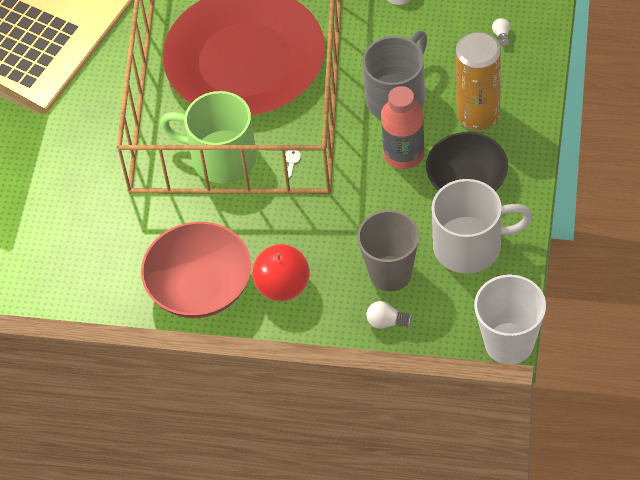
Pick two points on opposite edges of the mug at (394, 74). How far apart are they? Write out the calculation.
True size ~ 7.1 cm
Endpoints: (364, 77), (423, 72)
Size in the image = sqrt((423 - 364)**2 + (77 - 72)**2) = 59 px
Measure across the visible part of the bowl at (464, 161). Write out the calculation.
True size ~ 9.7 cm
Endpoints: (426, 161), (507, 161)
Size in the image = 507 - 426 = 81 px
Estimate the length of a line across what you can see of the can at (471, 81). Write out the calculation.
True size ~ 5.1 cm
Endpoints: (456, 81), (499, 81)
Size in the image = 499 - 456 = 43 px
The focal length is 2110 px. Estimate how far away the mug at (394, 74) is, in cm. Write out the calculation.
Distance = focal length * true size / size in the image = 2110 * 7.1 / 59 = 253.9 cm
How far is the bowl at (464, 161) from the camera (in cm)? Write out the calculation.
Distance = focal length * true size / size in the image = 2110 * 9.7 / 81 = 252.7 cm
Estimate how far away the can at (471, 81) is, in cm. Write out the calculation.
Distance = focal length * true size / size in the image = 2110 * 5.1 / 43 = 250.3 cm
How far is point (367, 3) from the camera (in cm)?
270.9
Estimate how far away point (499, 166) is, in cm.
254.1
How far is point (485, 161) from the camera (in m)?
2.556
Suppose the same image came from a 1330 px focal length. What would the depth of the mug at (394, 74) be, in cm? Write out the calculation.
Distance = focal length * true size / size in the image = 1330 * 7.1 / 59 = 160.1 cm
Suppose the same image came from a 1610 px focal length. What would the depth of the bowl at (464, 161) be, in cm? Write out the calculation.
Distance = focal length * true size / size in the image = 1610 * 9.7 / 81 = 192.8 cm
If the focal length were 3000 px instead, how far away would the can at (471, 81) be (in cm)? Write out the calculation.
Distance = focal length * true size / size in the image = 3000 * 5.1 / 43 = 355.8 cm
